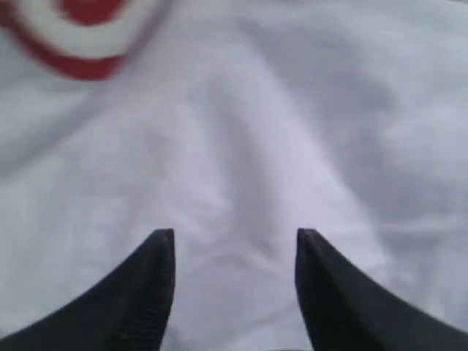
Input: Is the white T-shirt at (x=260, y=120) less than 20 cm from the gripper's fingertips?
a) No b) Yes
Output: b) Yes
